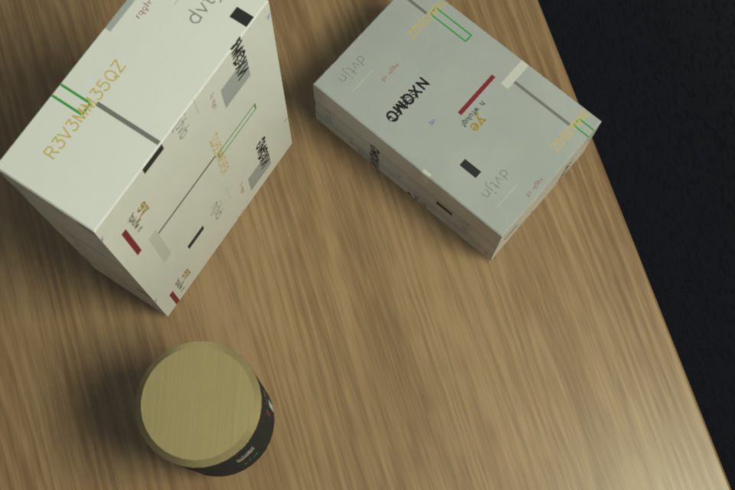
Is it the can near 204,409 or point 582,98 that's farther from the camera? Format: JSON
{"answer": "point 582,98"}
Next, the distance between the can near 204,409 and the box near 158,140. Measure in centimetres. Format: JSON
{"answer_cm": 16.7}
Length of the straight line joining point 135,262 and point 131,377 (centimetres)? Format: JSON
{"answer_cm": 14.5}
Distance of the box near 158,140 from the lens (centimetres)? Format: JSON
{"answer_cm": 55.1}
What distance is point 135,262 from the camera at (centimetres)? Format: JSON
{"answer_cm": 62.1}
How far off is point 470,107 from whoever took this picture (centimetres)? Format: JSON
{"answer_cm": 72.3}
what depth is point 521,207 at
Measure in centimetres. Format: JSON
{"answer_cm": 70.5}
